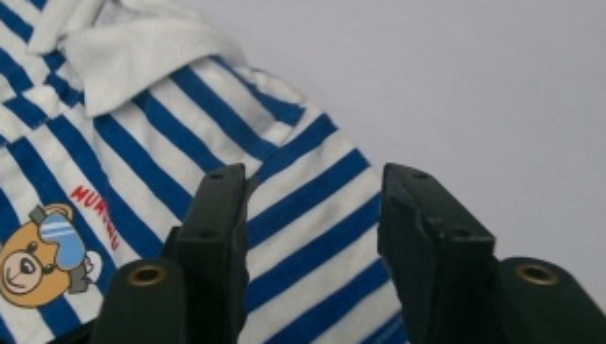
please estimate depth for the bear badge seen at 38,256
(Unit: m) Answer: Maybe 0.154 m.
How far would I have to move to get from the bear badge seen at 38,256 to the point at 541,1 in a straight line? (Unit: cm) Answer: roughly 27.7 cm
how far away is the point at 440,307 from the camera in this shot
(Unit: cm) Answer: 7.4 cm or so.
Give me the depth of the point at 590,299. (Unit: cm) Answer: Estimated at 6.3 cm.
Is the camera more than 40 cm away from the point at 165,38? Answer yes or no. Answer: no
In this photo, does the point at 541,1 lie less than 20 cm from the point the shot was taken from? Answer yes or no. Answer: no
